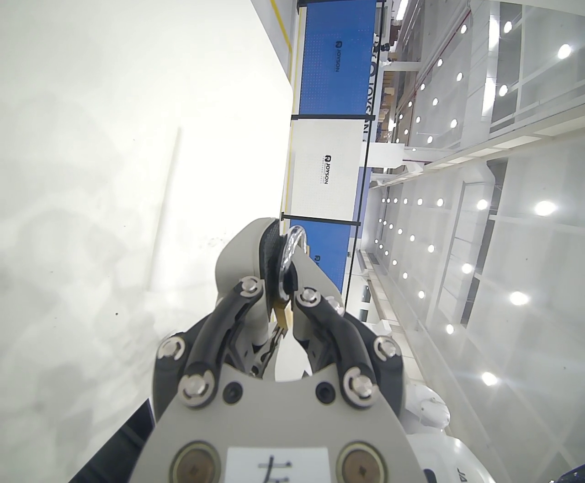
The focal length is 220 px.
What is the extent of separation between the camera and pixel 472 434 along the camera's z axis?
4.423 meters

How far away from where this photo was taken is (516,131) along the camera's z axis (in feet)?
12.935

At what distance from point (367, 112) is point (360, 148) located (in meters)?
0.520

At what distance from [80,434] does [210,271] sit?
0.250m

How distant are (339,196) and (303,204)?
1.723ft

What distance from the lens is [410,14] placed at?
6.264 m

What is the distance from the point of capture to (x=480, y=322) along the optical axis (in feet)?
16.046

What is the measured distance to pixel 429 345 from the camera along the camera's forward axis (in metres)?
6.352

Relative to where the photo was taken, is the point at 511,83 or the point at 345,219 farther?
the point at 511,83

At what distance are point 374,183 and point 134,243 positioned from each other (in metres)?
9.294

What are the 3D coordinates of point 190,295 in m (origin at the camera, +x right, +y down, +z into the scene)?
(-0.147, 0.084, 0.339)

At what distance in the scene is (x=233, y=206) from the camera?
428mm

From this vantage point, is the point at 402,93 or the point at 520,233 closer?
the point at 520,233

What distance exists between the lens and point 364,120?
2.801 meters

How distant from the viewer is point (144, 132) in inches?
8.31

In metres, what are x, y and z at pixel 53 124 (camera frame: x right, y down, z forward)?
(-0.161, -0.082, 0.137)

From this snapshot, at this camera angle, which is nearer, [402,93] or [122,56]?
[122,56]
